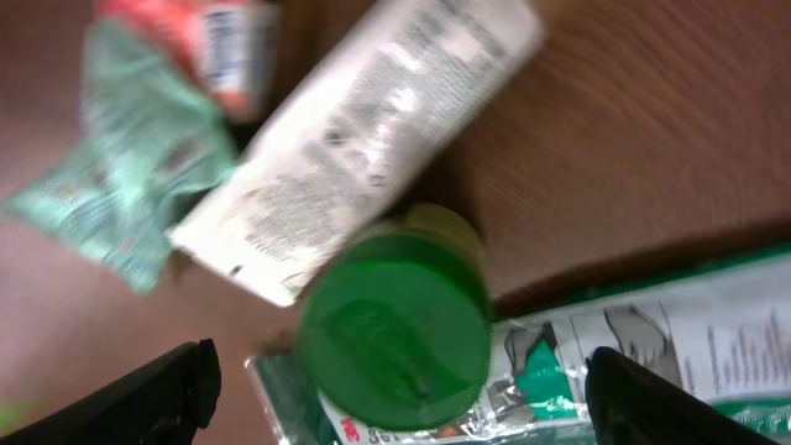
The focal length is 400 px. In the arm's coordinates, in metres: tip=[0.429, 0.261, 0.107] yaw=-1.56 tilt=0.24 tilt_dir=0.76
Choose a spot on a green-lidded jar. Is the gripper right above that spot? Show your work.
Green-lidded jar: at (393, 345)
Going straight down, the gripper lands at: (409, 307)
Error right in the image ≈ -0.005 m
Error up in the image ≈ -0.014 m
Image right, in the arm's axes = (cos(yaw), sin(yaw)) = (cos(-1.56), sin(-1.56)) = (0.011, -1.000)
Image up, in the arm's axes = (-sin(yaw), cos(yaw)) = (1.000, 0.011)
Move = error right × image right + error up × image up = -0.005 × (0.011, -1.000) + (-0.014) × (1.000, 0.011) = (-0.014, 0.005) m
New position = tip + move = (0.429, 0.261) + (-0.014, 0.005) = (0.415, 0.266) m
Length of the move = √((-0.014)² + 0.005²) = 0.015 m
Lined up (within 0.02 m)? 0.015 < 0.02, so yes
